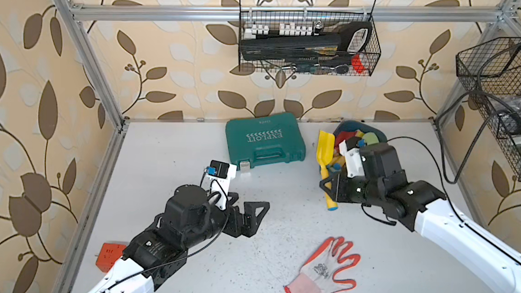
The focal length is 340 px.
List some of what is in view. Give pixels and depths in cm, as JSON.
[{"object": "red white work glove", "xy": [316, 276], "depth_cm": 86.6}]
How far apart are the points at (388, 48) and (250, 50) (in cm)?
45.7
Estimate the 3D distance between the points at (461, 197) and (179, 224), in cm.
89.2
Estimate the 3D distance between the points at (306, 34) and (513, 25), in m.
0.545
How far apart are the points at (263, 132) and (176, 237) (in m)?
0.622
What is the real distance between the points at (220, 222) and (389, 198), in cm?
31.5
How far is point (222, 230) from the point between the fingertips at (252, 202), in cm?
11.3
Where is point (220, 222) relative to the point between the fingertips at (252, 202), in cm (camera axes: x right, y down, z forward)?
-6.1, 2.5, -10.1
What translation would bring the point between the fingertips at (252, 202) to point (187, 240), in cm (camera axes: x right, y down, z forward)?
-11.2, 4.5, -15.6
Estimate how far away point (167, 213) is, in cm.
56.1
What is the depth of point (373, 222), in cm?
71.4
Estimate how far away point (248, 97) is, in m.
1.184
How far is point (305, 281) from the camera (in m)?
0.864
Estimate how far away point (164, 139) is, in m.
1.184
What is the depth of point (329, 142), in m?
0.878
